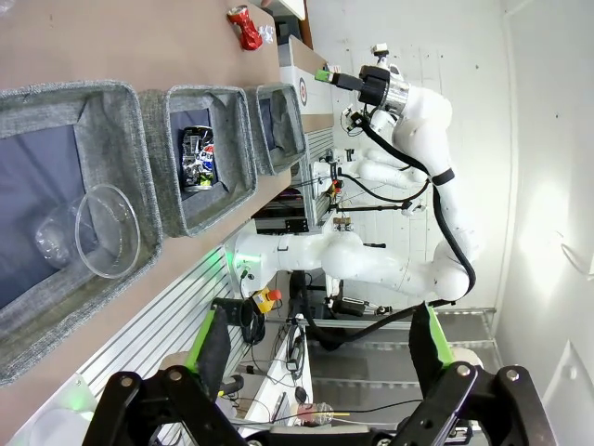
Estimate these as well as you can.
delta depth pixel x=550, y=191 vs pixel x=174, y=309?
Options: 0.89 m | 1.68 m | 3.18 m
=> 1.68 m
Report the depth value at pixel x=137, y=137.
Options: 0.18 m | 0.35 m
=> 0.35 m
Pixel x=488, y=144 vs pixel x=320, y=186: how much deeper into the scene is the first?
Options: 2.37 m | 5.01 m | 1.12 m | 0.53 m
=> 1.12 m
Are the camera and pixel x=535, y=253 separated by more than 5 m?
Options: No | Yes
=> No
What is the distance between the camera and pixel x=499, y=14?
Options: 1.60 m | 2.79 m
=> 2.79 m
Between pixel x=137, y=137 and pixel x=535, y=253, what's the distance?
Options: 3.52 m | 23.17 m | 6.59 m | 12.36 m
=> 3.52 m
